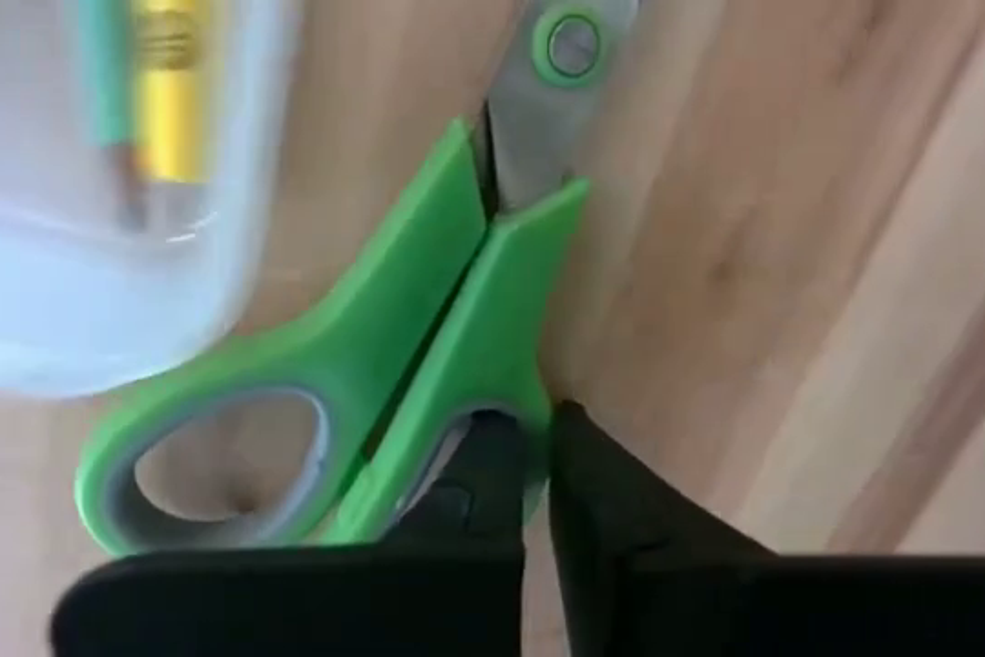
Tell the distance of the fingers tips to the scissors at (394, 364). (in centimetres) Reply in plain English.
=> Straight-line range from the fingertips to the scissors at (394, 364): 3.9 centimetres.
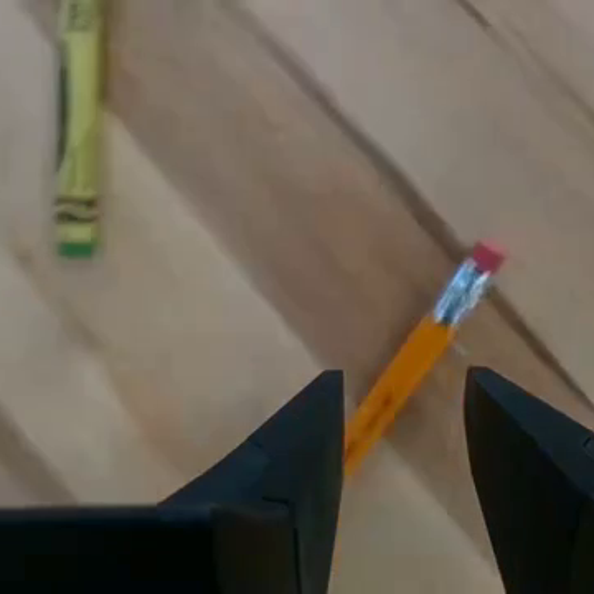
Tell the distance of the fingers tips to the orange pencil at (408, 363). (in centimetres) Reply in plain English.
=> Straight-line range from the fingertips to the orange pencil at (408, 363): 1.4 centimetres.
